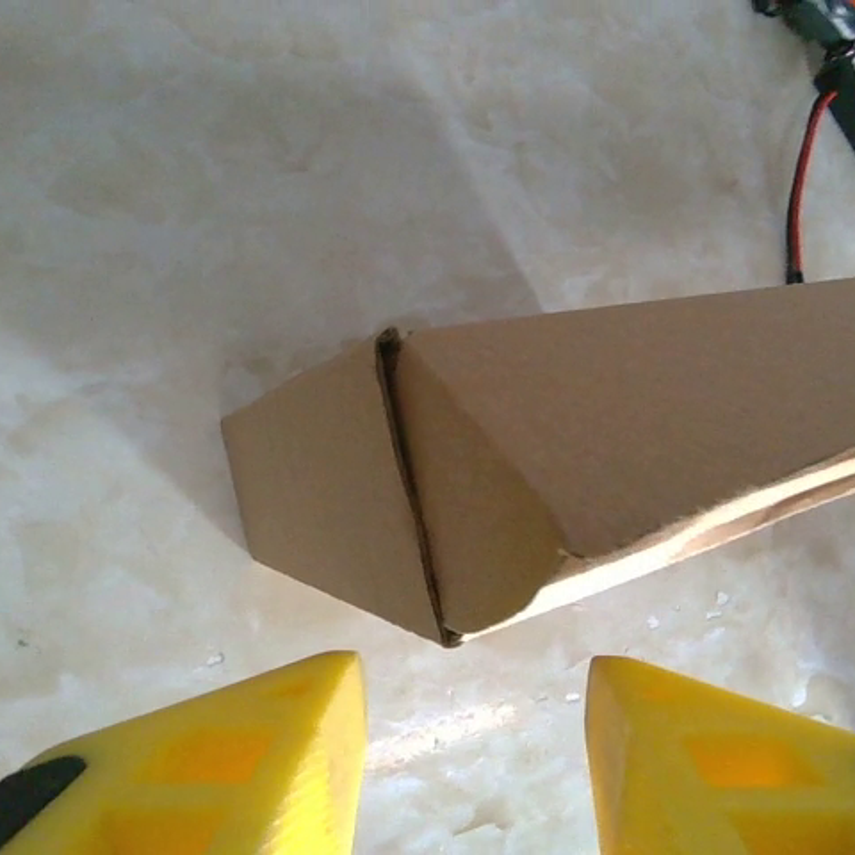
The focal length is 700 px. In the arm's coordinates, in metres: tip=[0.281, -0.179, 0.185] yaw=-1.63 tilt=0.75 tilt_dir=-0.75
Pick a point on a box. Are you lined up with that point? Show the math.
Box: pixel (469, 480)
Going straight down, the gripper lands at: (218, 574)
Gap right in the image ≈ 0.002 m
Gap up in the image ≈ 0.028 m
Image right, in the arm's axes = (cos(yaw), sin(yaw)) = (cos(-1.63), sin(-1.63)) = (-0.059, -0.998)
Image up, in the arm's axes = (-sin(yaw), cos(yaw)) = (0.998, -0.059)
Move = gap right × image right + gap up × image up = 0.002 × (-0.059, -0.998) + 0.028 × (0.998, -0.059) = (0.028, -0.004) m
New position = tip + move = (0.281, -0.179) + (0.028, -0.004) = (0.309, -0.183) m
Distance to move = √(0.028² + (-0.004)²) = 0.028 m
Lined up (within 0.02 m)? 0.028 ≥ 0.02, so no
